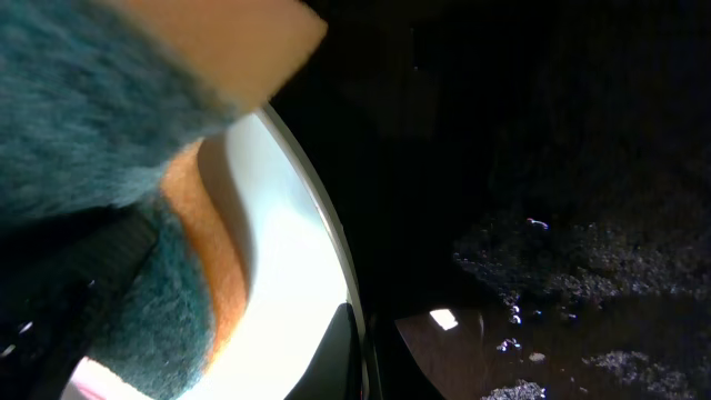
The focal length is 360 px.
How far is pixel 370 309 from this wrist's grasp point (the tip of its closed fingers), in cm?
0.8

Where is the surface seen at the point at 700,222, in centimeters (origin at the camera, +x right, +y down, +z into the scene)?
(6.8, 0.5, 7.0)

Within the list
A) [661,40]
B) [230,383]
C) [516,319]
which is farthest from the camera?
[230,383]

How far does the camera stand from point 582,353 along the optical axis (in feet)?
0.286

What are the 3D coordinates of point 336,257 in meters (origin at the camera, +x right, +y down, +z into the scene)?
(-0.004, 0.016, 0.096)

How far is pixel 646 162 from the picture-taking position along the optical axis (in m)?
0.069

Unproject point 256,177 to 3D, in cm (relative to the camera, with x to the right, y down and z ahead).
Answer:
(-2.6, -0.6, 9.7)

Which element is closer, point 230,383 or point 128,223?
point 128,223

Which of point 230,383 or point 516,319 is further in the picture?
point 230,383

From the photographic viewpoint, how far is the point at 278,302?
110mm

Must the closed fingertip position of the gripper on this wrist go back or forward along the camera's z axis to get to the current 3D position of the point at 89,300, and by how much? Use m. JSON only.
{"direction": "back", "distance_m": 0.028}

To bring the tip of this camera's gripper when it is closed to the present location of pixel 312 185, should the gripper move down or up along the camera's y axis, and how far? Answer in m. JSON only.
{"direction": "up", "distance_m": 0.038}

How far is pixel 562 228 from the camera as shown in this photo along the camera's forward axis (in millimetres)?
78

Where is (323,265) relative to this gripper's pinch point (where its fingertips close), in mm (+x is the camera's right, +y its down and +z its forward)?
(-8, -17, 5)

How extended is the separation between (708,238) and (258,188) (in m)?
0.101

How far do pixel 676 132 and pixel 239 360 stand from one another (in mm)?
132

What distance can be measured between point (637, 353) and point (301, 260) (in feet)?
0.279

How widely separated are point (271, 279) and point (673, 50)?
4.13 inches

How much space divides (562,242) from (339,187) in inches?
2.05

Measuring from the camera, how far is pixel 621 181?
7.1 centimetres

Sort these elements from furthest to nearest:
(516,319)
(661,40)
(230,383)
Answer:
(230,383), (516,319), (661,40)

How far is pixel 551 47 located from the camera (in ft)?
0.219

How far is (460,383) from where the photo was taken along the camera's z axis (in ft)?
0.328

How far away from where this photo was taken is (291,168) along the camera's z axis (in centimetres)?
9.2

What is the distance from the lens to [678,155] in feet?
0.220

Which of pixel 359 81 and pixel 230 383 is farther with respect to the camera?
pixel 230 383

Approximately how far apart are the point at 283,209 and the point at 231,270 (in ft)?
0.090
